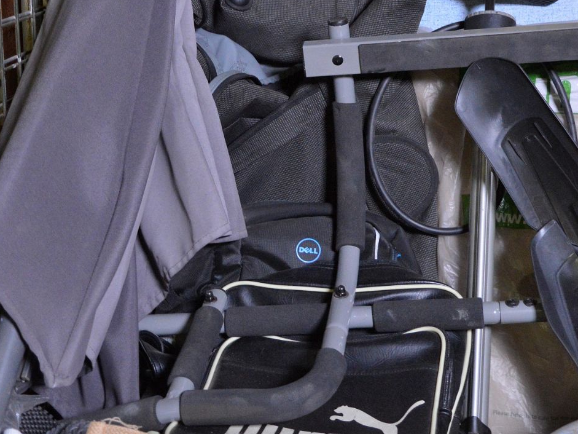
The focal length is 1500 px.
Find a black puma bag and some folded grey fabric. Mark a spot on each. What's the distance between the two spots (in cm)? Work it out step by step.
Black puma bag: pixel (370, 388), depth ≈ 166.0 cm
Folded grey fabric: pixel (120, 88), depth ≈ 156.9 cm
Offset in the image plane ≈ 42.0 cm
Depth offset = 166.0 − 156.9 = 9.1 cm
Distance = √(offset in the image plane² + depth offset²) = √(42.0² + 9.1²) = 43.0 cm
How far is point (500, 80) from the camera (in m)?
1.743
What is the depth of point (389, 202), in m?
1.849
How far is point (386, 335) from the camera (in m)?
1.756
